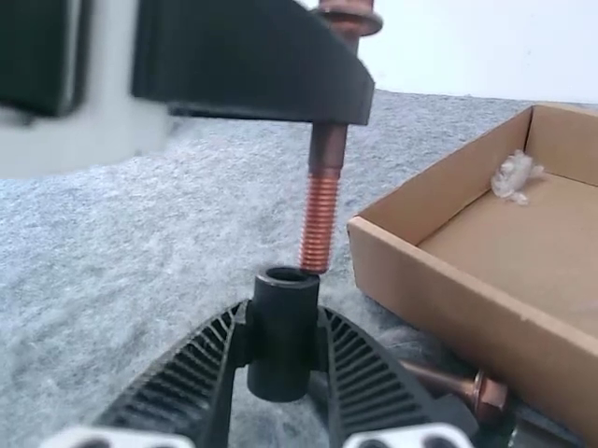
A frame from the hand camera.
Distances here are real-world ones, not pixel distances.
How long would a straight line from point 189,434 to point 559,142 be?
about 9.8 in
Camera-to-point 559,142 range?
about 9.5 in
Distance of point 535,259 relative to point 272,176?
about 7.8 in
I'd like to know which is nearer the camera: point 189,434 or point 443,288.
point 189,434
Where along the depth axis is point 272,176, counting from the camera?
about 13.1 in
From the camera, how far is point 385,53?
about 18.8 in
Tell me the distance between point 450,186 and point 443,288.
about 3.6 in
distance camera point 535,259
about 7.8 in
